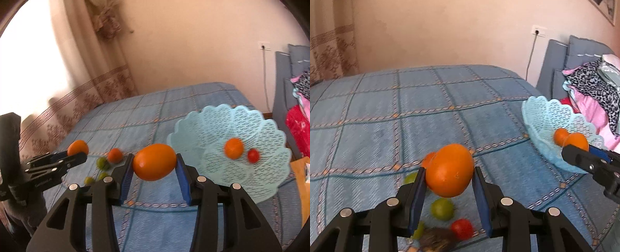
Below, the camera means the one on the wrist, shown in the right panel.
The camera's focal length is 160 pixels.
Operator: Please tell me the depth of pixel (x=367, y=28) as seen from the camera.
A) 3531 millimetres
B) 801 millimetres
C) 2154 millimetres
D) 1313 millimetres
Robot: B) 801 millimetres
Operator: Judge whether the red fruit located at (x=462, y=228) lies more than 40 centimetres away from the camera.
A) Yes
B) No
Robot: B) No
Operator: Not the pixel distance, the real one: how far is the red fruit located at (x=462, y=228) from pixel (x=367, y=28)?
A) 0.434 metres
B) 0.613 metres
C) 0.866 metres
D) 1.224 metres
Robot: D) 1.224 metres
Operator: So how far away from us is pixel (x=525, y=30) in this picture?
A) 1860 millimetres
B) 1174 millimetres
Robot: B) 1174 millimetres
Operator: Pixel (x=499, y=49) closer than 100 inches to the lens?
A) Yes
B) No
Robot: A) Yes
